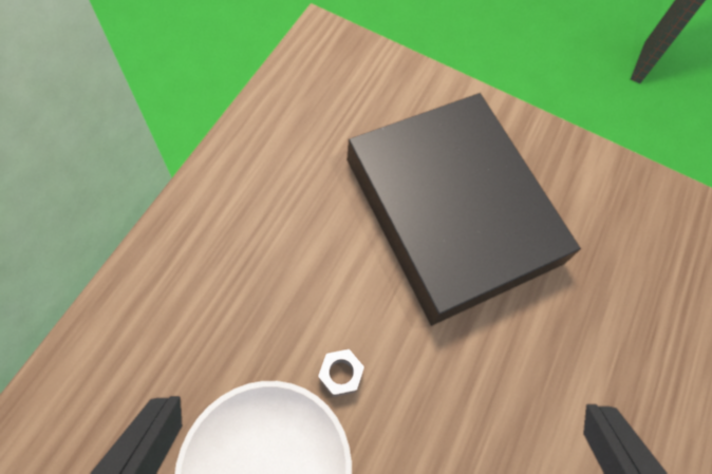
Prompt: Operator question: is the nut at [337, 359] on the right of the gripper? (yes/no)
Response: no

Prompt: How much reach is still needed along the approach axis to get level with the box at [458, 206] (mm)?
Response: 311 millimetres

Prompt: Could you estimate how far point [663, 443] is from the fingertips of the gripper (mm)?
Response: 362 millimetres

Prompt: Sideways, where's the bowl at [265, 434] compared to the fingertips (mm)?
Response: 75 millimetres to the left

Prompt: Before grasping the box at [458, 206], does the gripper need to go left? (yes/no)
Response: no

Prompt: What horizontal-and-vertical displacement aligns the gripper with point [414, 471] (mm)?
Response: 20 millimetres to the right, then 189 millimetres down

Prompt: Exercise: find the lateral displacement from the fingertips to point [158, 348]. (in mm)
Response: 150 millimetres to the left

